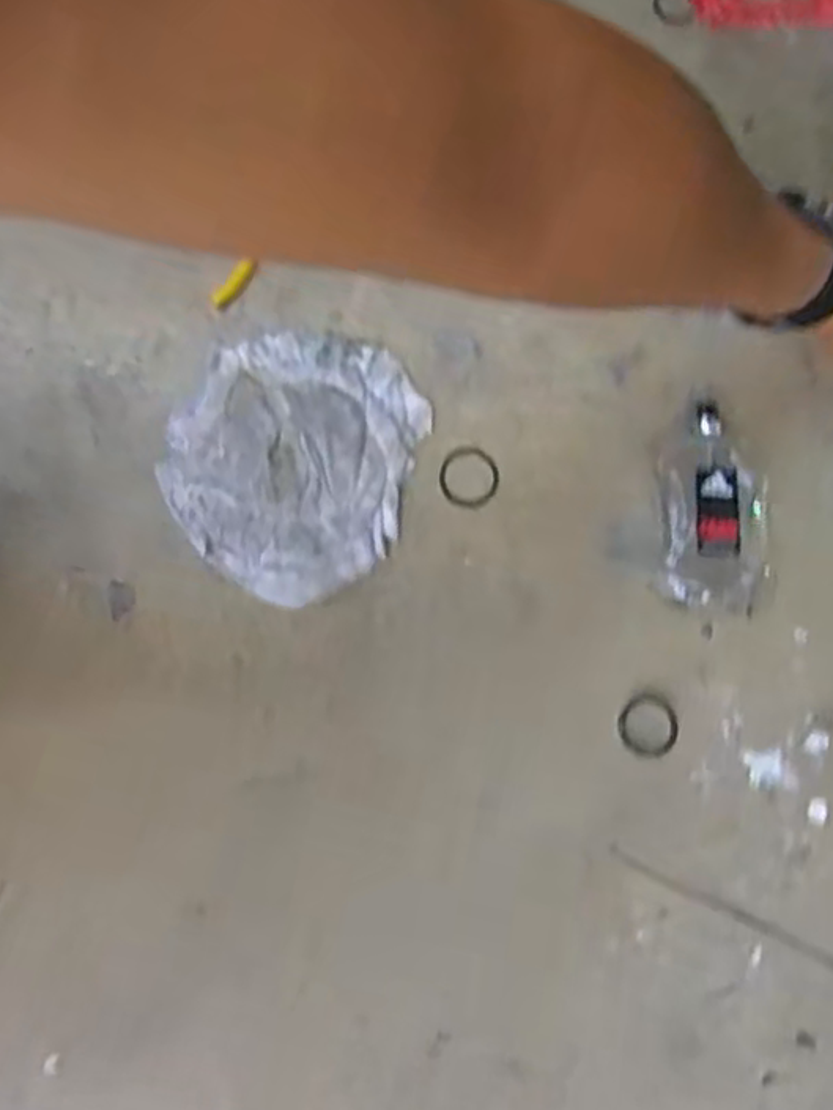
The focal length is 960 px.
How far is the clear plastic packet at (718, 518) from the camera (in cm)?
57.1
